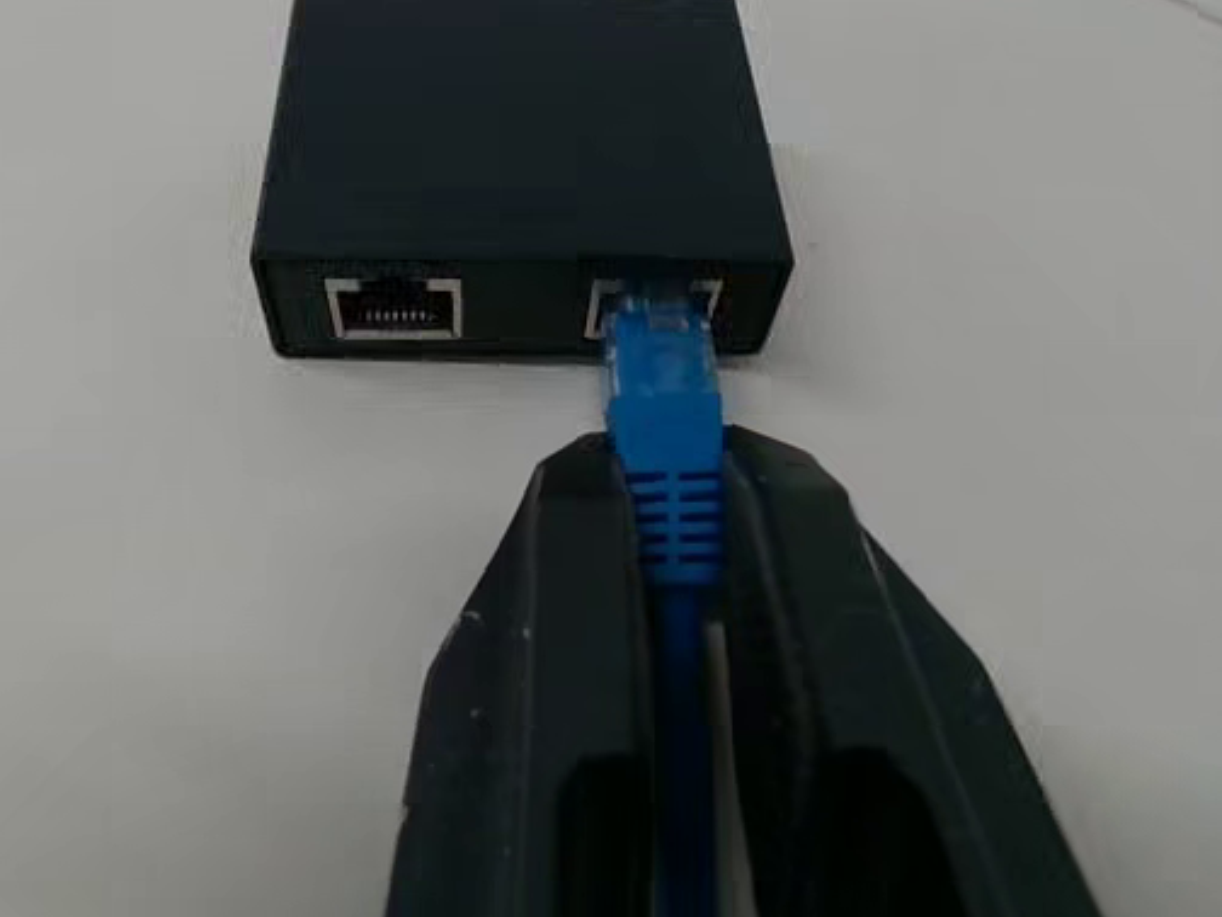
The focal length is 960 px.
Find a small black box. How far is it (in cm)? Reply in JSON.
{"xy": [515, 156], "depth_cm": 11.0}
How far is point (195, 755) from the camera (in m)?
0.092
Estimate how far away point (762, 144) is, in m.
0.115
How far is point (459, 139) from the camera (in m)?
0.111
